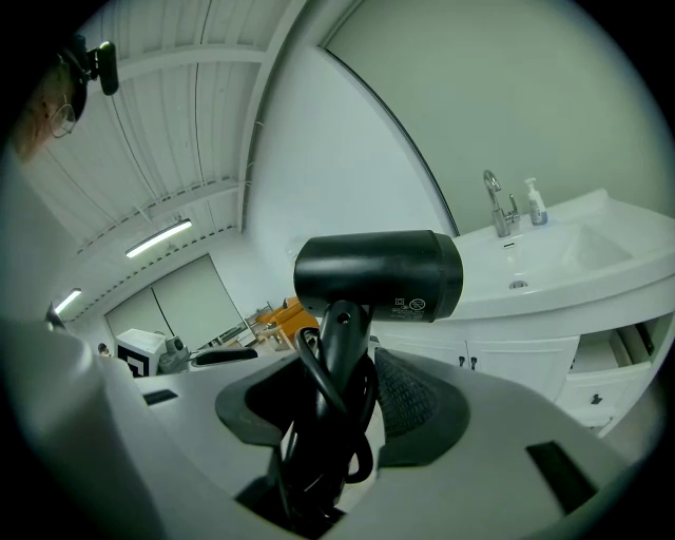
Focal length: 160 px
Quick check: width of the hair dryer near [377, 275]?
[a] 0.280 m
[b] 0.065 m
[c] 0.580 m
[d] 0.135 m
b
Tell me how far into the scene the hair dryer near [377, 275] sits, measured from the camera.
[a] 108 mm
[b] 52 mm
a
